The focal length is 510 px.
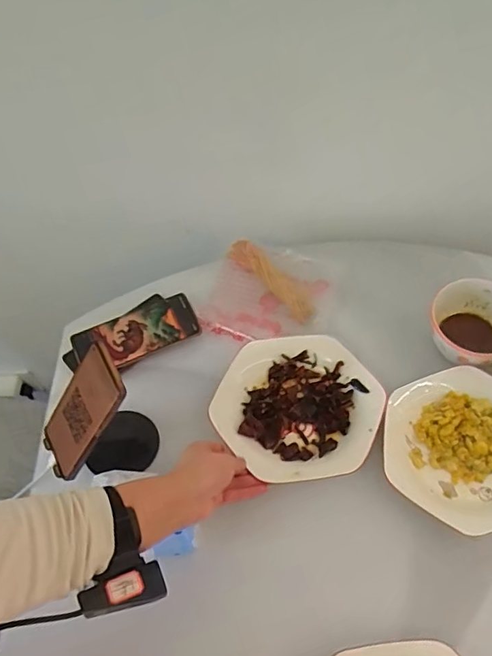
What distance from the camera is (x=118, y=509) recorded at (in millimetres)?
427

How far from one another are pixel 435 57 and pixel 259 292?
34.8 cm

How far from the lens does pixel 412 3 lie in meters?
0.563

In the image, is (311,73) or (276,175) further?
(276,175)

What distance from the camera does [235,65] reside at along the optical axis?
0.532m

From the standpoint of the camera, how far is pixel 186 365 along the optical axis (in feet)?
2.246

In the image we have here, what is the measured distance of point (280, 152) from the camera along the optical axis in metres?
0.699

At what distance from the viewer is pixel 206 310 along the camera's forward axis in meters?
0.718

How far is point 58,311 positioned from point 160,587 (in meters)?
0.671

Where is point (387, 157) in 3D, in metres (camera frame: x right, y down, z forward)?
(0.207, -0.239, 0.769)

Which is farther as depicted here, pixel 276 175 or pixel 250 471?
pixel 276 175

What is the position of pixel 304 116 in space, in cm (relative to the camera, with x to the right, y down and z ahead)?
(7.3, -24.4, 64.9)

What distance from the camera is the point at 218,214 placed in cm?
79.8

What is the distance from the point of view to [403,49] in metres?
0.615

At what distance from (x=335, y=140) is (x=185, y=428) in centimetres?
42.2

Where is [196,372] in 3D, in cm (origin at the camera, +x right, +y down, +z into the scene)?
(-6.2, 6.2, 67.5)

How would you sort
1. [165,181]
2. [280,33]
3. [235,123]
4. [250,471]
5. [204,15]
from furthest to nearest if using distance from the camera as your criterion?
[165,181] → [235,123] → [250,471] → [280,33] → [204,15]

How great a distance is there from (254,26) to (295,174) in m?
0.274

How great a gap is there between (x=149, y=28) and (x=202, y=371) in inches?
14.57

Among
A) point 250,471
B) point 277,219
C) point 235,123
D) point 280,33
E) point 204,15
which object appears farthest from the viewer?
point 277,219

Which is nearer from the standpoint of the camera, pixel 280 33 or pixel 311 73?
pixel 280 33

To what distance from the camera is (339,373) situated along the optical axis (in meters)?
0.651

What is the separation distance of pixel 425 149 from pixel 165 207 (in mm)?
382
